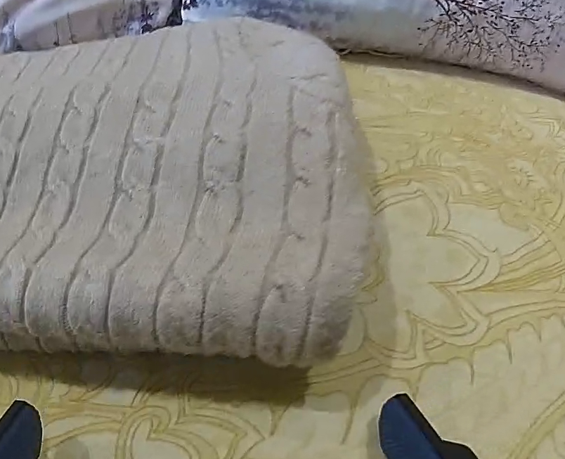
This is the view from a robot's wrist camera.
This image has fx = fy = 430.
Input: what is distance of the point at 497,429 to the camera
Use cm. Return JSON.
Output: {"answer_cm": 11}
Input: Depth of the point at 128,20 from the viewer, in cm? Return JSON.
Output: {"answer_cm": 30}
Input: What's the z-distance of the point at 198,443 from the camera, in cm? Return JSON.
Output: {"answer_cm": 11}
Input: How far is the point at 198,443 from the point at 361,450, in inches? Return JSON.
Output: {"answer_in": 2}
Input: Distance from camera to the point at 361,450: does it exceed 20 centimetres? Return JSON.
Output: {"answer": false}
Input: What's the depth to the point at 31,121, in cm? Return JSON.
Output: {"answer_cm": 15}
